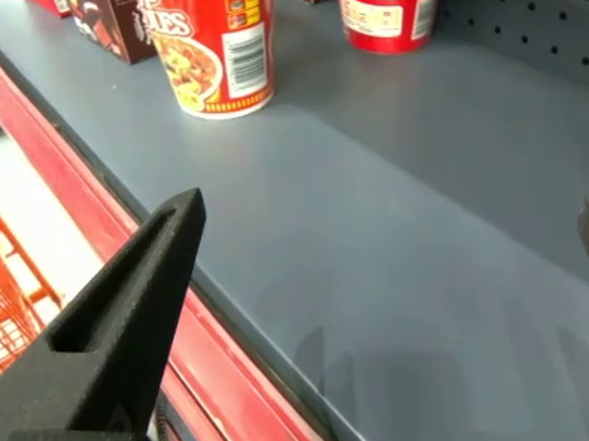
Query: Which of the shelf @ (406, 252) and point (507, 411) is the camera farther from?
Result: The shelf @ (406, 252)
Query: Distance of the shelf @ (406, 252) relative to point (346, 58)?
Result: 19.7 cm
Query: Give the depth of point (128, 84) relative to the camera.
Result: 34.8 cm
Query: Does point (498, 225) sit beyond the 39 cm mark from the camera? (Y/N)
Result: N
Query: Give me the range from the camera to point (415, 394).
Result: 16.7 cm
Query: what depth is point (288, 143) at
Result: 28.0 cm
Query: Say how far point (513, 410) is from point (507, 411).
Result: 0.2 cm
Query: Quick one: how much further out is point (346, 58) than point (513, 410)?
Result: 19.8 cm
